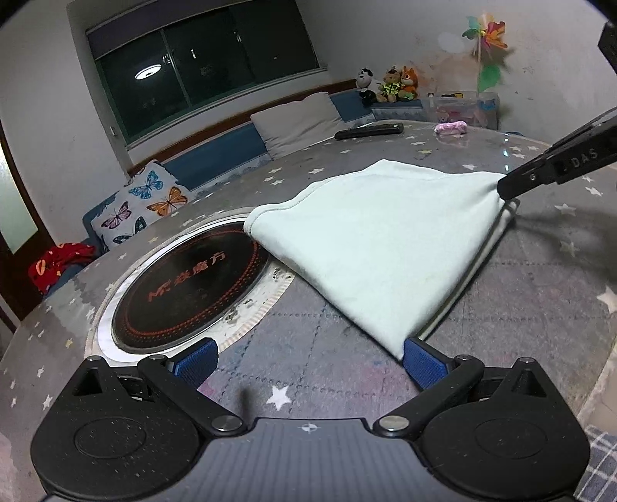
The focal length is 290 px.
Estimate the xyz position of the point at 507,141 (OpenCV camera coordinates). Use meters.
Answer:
(0.340, -0.226, 0.373)

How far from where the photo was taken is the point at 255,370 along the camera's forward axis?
0.591 feet

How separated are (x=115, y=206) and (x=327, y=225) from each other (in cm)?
169.2

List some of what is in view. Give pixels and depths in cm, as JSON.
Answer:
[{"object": "butterfly cushion", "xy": [142, 205], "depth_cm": 142.7}, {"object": "black round cooktop", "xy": [192, 294], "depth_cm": 28.9}, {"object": "black remote", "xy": [368, 130], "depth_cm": 58.5}, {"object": "pale mint garment", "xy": [386, 246], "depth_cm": 20.7}, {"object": "star-patterned table cover", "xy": [308, 386], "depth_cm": 16.0}]

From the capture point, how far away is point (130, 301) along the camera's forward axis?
0.326 metres

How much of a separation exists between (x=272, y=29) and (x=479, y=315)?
3.136 meters

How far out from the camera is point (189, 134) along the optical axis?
212.3 cm

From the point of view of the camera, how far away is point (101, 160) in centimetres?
148.6

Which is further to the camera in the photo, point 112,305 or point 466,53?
point 466,53

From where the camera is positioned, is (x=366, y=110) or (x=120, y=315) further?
(x=366, y=110)

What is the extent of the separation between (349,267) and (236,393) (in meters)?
0.116

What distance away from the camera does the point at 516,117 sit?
3.642ft

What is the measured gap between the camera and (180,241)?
0.423 metres

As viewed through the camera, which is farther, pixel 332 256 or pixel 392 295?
pixel 332 256

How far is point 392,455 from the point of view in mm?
48

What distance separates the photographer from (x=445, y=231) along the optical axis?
0.632 feet

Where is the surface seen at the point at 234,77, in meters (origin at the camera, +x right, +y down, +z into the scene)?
(-0.729, -1.835, 2.188)

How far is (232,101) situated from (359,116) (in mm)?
1136
